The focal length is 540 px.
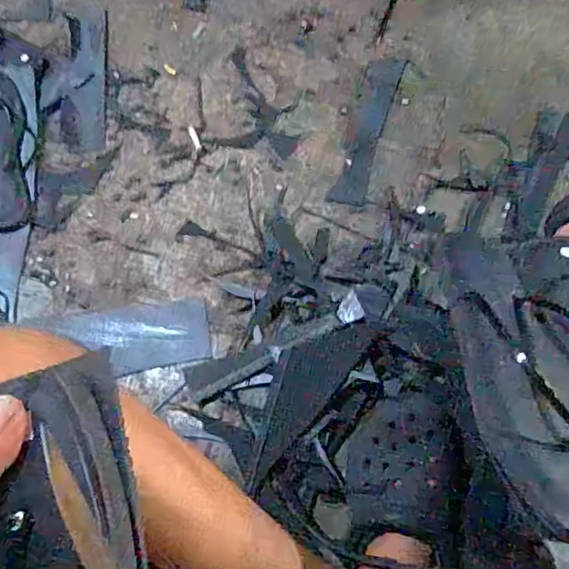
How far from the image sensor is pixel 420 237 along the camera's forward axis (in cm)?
65.8

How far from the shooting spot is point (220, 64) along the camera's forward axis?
2.678ft

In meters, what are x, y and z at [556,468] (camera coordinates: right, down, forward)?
(0.205, 0.139, 0.407)

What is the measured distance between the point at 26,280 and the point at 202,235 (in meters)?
0.231

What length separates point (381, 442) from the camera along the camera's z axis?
0.525 meters

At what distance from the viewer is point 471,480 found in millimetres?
456

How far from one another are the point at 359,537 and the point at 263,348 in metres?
0.218

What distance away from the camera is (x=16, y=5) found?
0.887 metres

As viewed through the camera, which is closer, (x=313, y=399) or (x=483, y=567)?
(x=483, y=567)

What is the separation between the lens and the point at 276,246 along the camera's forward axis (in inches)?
26.44

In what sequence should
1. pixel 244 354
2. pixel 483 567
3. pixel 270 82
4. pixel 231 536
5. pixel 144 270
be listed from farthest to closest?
pixel 270 82 → pixel 144 270 → pixel 244 354 → pixel 483 567 → pixel 231 536

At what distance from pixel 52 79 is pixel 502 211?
672mm

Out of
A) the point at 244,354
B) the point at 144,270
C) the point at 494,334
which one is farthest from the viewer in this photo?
the point at 144,270

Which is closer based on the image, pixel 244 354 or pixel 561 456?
pixel 561 456

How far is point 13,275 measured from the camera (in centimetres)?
68.5

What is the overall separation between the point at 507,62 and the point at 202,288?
52.5 cm

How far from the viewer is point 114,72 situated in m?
0.825

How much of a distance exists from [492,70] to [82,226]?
1.974ft

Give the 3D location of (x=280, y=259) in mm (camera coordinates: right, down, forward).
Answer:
(-5, -30, 660)

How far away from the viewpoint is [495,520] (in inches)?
16.83

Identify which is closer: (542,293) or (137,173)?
(542,293)

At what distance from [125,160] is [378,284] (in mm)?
405

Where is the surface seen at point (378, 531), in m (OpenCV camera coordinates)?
(0.082, 0.216, 0.469)
